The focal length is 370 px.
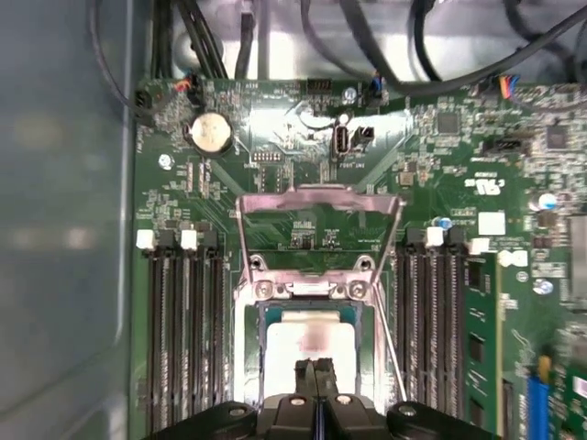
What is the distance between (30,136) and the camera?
0.377ft

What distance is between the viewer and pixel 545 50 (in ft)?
0.663

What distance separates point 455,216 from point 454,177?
0.81 inches

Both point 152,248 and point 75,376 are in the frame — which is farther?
point 152,248

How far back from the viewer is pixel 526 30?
180mm

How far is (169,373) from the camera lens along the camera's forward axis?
181 mm

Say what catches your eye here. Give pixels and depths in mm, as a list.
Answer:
- cpu (307, 335): 176 mm
- motherboard socket (252, 321): 183 mm

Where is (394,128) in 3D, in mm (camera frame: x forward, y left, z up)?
(189, -54, 50)

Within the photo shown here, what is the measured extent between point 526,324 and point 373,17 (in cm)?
18.6

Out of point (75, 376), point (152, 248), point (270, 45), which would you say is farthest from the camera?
point (270, 45)

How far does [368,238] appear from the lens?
0.187 meters

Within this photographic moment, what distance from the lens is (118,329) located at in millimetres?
175

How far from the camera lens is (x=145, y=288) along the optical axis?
0.597 feet

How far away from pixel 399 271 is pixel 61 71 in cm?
16.8

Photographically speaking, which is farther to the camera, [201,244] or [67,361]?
[201,244]

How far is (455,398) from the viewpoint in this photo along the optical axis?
18.1 centimetres

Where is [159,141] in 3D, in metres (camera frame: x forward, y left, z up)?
(0.187, 0.068, 0.042)

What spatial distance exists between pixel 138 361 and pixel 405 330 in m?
0.135
